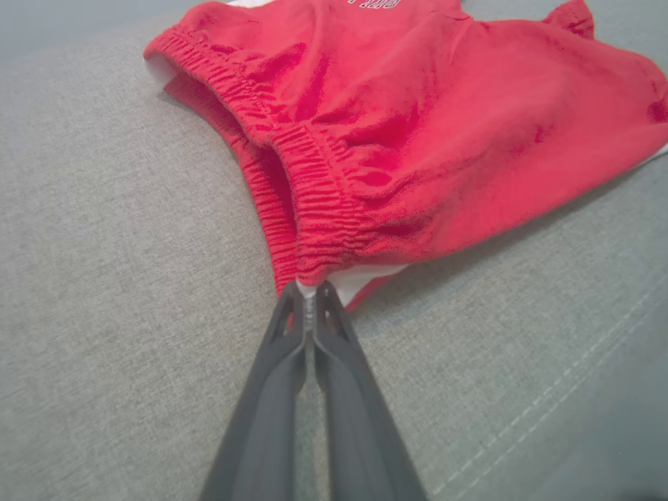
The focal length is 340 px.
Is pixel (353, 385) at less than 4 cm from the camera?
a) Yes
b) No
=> b
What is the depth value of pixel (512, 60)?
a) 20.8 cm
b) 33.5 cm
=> a
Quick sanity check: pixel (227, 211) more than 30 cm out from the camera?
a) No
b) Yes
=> a
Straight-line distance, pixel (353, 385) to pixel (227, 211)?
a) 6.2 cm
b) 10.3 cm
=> b
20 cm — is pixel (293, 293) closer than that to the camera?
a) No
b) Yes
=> b
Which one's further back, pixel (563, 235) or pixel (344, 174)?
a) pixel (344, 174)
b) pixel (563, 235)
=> b
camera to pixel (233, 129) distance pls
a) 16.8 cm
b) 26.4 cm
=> a
